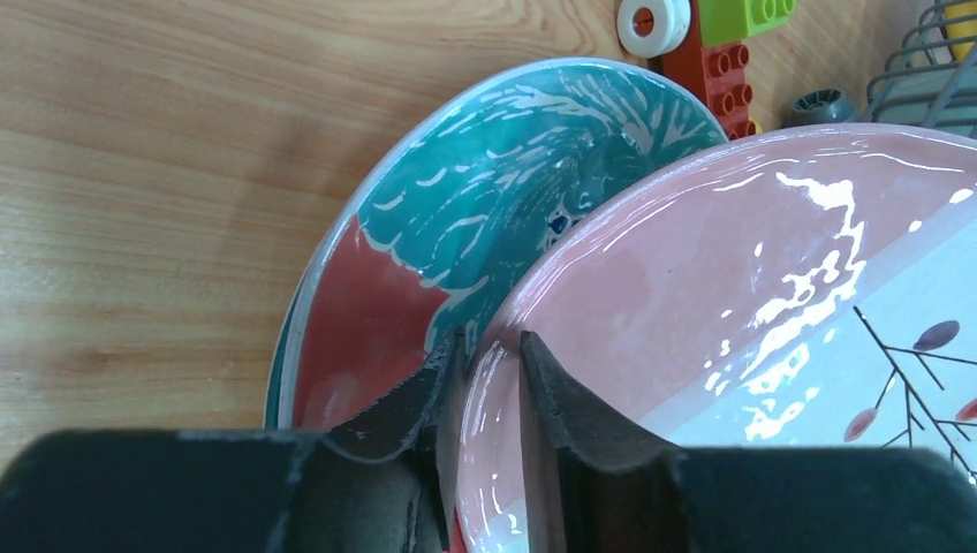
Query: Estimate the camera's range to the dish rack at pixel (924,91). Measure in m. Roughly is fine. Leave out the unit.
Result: 0.26
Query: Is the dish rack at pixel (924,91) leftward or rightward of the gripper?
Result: right
